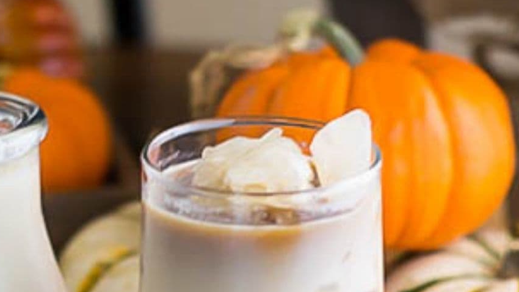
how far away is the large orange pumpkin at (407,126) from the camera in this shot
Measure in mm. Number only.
789
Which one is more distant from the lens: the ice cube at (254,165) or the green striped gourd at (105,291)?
green striped gourd
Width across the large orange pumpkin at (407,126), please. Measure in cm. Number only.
9.0
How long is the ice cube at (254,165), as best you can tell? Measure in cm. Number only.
2.9
